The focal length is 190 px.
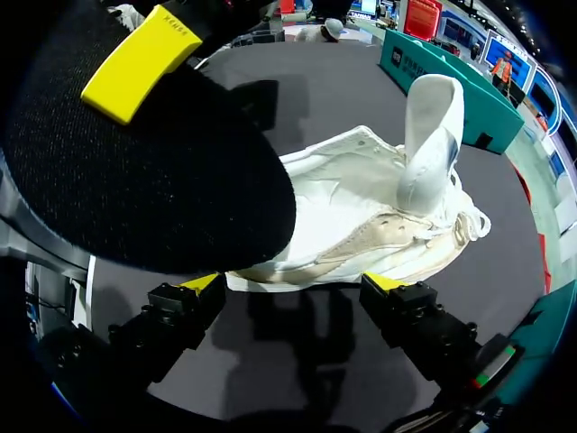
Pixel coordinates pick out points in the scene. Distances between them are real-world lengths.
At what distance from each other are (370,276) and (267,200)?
7.5 cm

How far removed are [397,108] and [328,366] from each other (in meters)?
0.430

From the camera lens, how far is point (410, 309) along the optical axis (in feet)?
0.199

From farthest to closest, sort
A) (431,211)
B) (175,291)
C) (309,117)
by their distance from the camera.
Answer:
(309,117) > (431,211) > (175,291)

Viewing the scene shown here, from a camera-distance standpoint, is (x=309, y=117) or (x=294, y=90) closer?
(x=309, y=117)

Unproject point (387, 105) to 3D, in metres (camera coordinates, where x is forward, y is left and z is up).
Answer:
(0.312, -0.191, 0.207)

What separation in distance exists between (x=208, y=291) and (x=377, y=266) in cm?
10.5

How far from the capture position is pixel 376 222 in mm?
84

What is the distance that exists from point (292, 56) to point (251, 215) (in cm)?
60.9

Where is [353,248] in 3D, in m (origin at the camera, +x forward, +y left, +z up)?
(0.093, -0.031, -0.021)

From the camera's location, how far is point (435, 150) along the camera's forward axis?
5.1 centimetres

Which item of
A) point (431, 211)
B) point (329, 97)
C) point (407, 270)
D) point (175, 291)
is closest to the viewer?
point (175, 291)

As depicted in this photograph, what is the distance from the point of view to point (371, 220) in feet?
0.271

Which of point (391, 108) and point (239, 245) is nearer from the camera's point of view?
point (239, 245)

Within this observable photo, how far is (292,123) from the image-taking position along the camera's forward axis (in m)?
0.284

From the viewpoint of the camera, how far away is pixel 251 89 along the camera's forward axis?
1.155 ft

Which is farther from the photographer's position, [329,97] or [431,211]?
[329,97]

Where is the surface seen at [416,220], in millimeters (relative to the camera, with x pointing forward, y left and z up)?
(90, -68, -7)

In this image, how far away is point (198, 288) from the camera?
0.084 m

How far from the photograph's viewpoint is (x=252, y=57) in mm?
482

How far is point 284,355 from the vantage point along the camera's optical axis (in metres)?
0.140

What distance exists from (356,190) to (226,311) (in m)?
0.169

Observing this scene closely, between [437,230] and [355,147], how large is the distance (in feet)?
0.248
